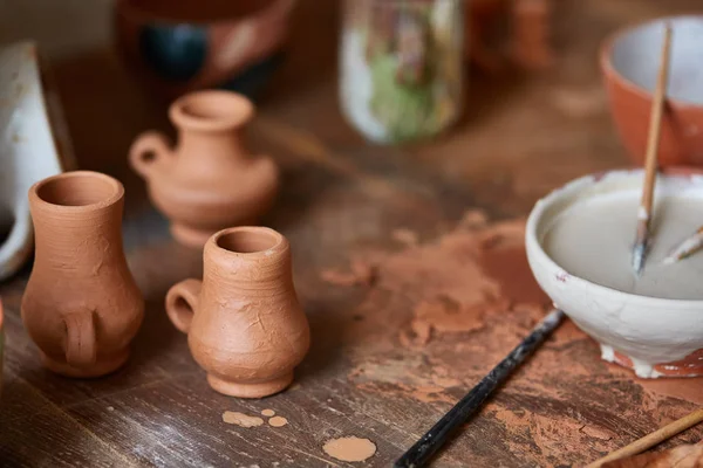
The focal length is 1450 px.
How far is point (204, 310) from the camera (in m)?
0.716
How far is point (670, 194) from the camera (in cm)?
78.9
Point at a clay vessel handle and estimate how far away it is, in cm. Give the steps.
Position in the image: (80, 338)
Opposite edges: (79, 312), (81, 366)
Apparent size = √((81 − 79)² + (366 − 312)²) = 54 px
Actual size ≈ 2.7 cm
Distance = focal length × actual size ÷ apparent size = 1450 × 2.7 ÷ 54 = 72.5 cm
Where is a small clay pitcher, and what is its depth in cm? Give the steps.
Position in the image: (81, 276)
Opposite edges: (74, 173), (86, 374)
Apparent size = √((86 − 74)² + (374 − 173)²) = 201 px
Actual size ≈ 10.0 cm
Distance = focal length × actual size ÷ apparent size = 1450 × 10.0 ÷ 201 = 72.1 cm
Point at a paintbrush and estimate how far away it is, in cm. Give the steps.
Position in the image: (652, 155)
Opposite edges: (637, 274), (668, 23)
Apparent size = √((668 − 637)² + (274 − 23)²) = 253 px
Actual size ≈ 13.4 cm
Distance = focal length × actual size ÷ apparent size = 1450 × 13.4 ÷ 253 = 76.8 cm
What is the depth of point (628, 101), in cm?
84.8
